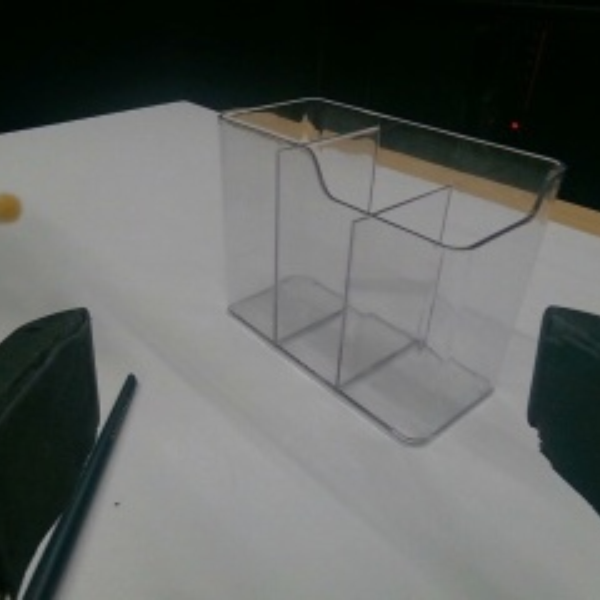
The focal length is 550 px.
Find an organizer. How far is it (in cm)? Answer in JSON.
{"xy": [443, 223], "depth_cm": 22.8}
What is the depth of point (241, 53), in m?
1.314
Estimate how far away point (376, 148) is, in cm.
24.4
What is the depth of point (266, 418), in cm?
22.3
